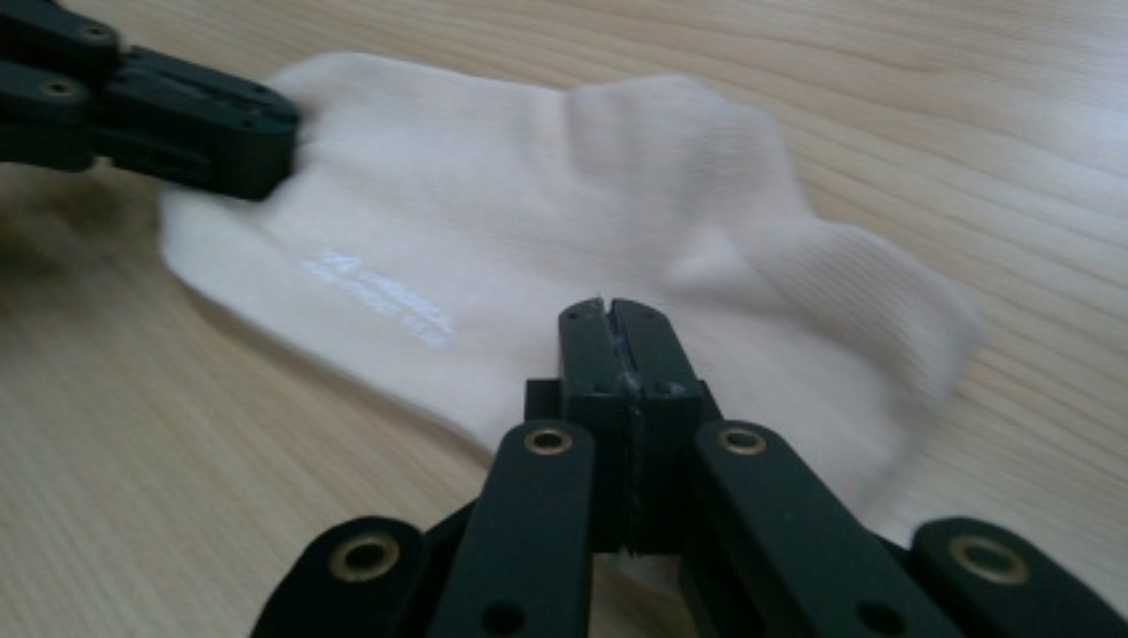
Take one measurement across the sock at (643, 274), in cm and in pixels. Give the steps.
Real size ≈ 19.7 cm
Edges: (164, 196), (978, 330)
Apparent size = sqrt((978 - 164)^2 + (330 - 196)^2) = 825 px
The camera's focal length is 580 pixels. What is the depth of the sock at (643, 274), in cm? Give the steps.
Depth = focal length * real size / apparent size = 580 * 19.7 / 825 = 13.8 cm
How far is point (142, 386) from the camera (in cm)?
13.8
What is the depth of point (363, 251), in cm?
13.4
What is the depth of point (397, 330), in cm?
11.7
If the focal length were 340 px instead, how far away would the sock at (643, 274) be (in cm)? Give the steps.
Depth = focal length * real size / apparent size = 340 * 19.7 / 825 = 8.1 cm
